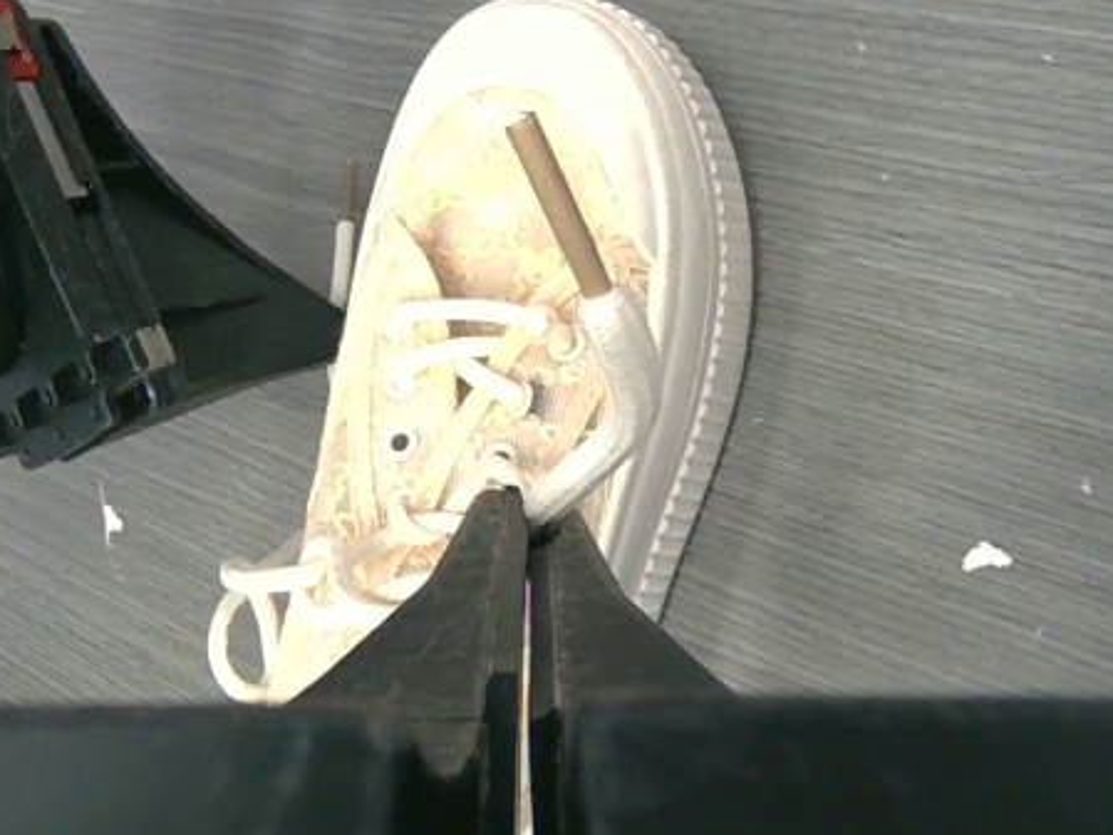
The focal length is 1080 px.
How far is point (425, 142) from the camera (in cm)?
26.7
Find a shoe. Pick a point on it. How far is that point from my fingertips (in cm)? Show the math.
Where the fingertips would meet: pixel (530, 530), depth ≈ 14.9 cm
Shoe: pixel (554, 261), depth ≈ 26.6 cm
Ahead = object depth − fingertip depth = 26.6 − 14.9 = 11.7 cm
Right of the fingertips ≈ 0.4 cm
Down from the fingertips ≈ -5.2 cm
Total distance = √(ahead² + right² + down²) = √(11.7² + 0.4² + (-5.2)²) = 12.8 cm
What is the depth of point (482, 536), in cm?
12.8
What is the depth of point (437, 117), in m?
0.265
